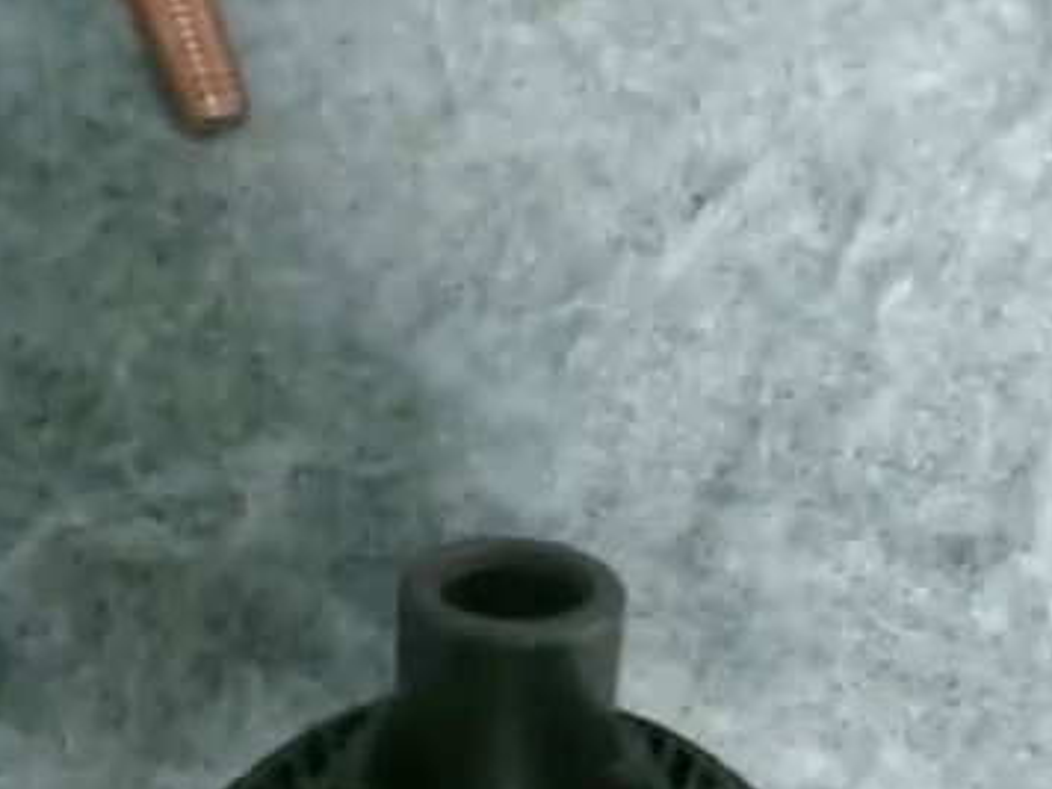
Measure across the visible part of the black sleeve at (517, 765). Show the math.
True size ~ 2.2 cm
Opposite edges: (364, 765), (622, 765)
Size in the image = 622 - 364 = 258 px
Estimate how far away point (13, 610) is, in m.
0.145
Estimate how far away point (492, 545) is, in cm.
11.4
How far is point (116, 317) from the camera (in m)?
0.154
